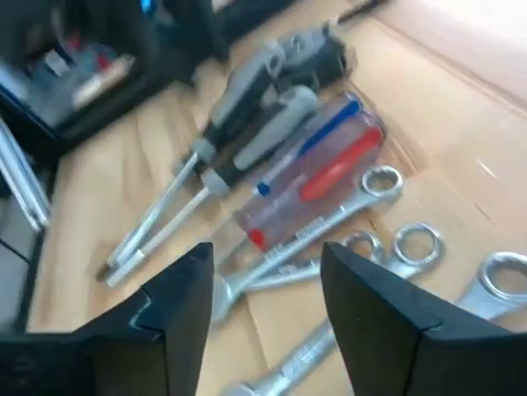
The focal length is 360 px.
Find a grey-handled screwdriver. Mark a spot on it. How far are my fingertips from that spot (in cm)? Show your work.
Where the fingertips would meet: at (280, 256), depth ≈ 10.9 cm
Grey-handled screwdriver: at (294, 106), depth ≈ 24.4 cm
Ahead = object depth - fingertip depth = 24.4 - 10.9 = 13.5 cm
Right of the fingertips ≈ 2.3 cm
Down from the fingertips ≈ -7.9 cm
Distance = √(ahead² + right² + down²) = √(13.5² + 2.3² + (-7.9)²) = 15.8 cm
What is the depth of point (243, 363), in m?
0.184
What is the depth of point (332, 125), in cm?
22.2
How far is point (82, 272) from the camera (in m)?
0.292
